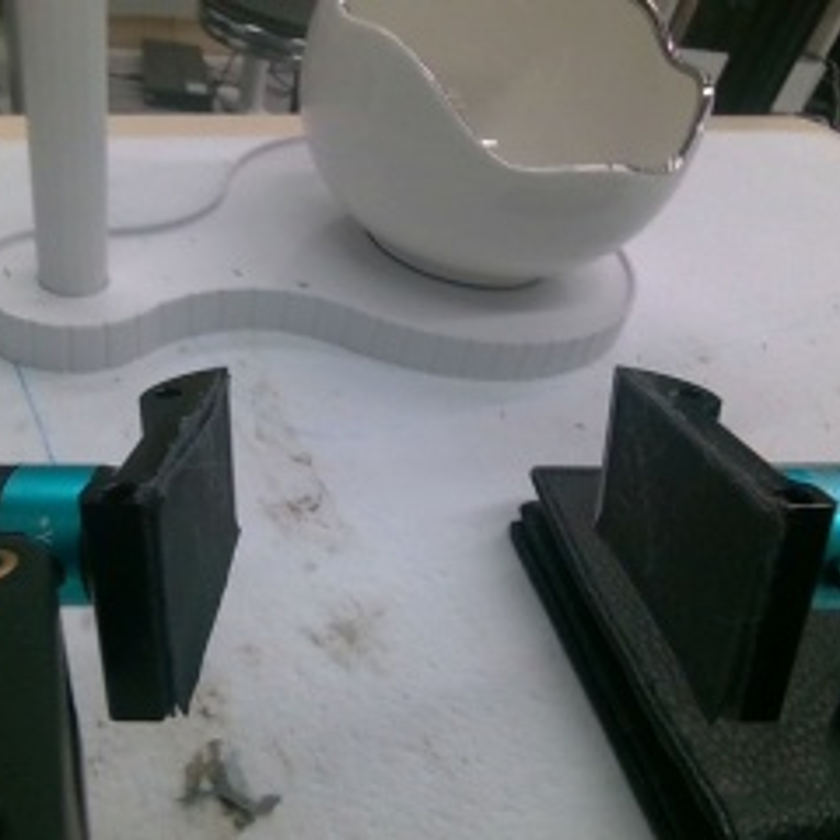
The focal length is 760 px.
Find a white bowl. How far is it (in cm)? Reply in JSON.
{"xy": [505, 113], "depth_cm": 30.6}
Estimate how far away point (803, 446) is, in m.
0.263
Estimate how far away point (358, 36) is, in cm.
21.7
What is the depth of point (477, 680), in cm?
16.7
